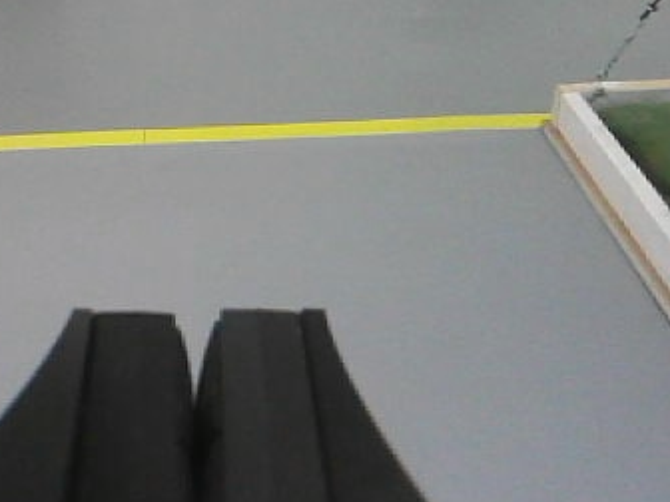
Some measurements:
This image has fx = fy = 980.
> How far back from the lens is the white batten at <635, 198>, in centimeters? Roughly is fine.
It's about 160 centimeters away.
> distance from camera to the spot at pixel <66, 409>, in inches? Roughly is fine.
4 inches or so.
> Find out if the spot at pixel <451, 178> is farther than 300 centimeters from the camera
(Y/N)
N
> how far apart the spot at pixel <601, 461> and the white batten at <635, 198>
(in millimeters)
Looks like 475 millimeters.
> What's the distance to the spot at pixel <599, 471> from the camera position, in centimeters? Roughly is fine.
It's 128 centimeters away.
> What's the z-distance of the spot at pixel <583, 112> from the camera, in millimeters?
Depth: 1789 millimeters.
